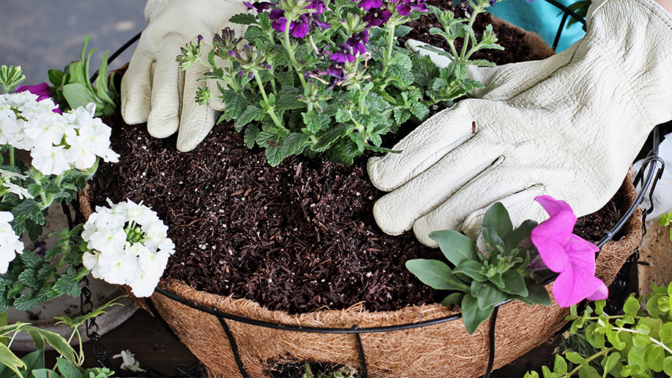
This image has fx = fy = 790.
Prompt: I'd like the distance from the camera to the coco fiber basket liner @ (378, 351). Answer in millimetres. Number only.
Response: 452

